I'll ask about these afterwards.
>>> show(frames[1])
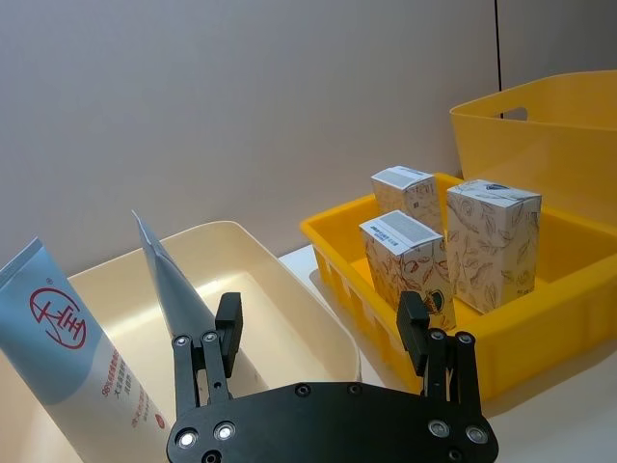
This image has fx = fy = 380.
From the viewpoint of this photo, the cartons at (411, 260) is 9.7 inches away.
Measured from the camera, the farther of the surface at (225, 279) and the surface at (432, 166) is the surface at (432, 166).
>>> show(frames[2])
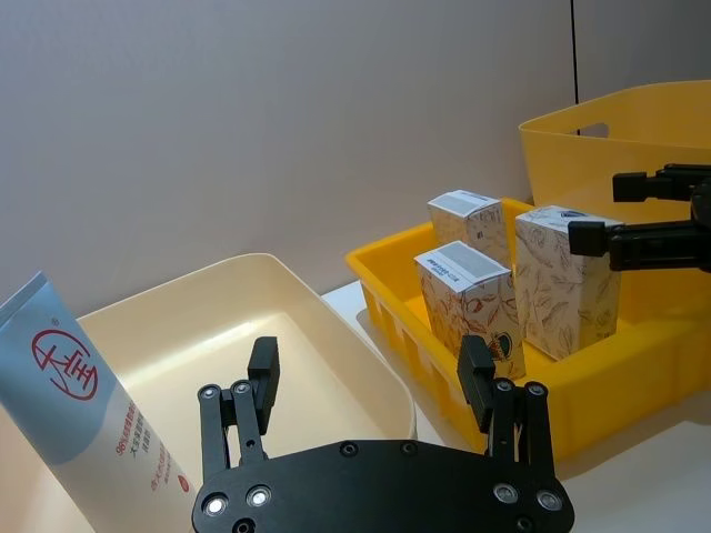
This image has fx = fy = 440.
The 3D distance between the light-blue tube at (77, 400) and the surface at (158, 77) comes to 12.0 inches.
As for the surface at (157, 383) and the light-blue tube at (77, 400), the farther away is the surface at (157, 383).
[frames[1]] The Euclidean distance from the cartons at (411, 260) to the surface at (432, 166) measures 14.1 inches.
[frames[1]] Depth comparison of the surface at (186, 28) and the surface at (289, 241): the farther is the surface at (289, 241).
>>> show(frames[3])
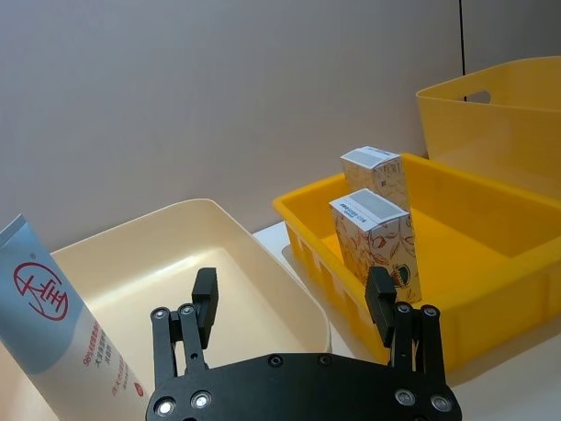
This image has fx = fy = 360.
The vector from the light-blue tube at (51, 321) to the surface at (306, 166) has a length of 15.0 inches.
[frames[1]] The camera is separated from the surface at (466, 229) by 11.8 inches.
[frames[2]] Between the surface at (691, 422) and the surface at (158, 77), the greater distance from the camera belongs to the surface at (158, 77).
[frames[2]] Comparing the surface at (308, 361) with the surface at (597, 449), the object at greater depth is the surface at (308, 361).
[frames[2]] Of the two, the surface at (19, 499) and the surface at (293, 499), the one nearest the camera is the surface at (293, 499).
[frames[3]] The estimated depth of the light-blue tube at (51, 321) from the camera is 7.6 inches.
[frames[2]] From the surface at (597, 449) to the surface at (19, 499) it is 15.1 inches.
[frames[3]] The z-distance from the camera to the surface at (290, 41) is 17.8 inches.
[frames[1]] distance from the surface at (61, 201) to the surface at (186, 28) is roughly 8.9 inches
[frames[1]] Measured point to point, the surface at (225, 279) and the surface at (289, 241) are 4.0 inches apart.
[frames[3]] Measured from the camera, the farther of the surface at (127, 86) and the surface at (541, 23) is the surface at (541, 23).
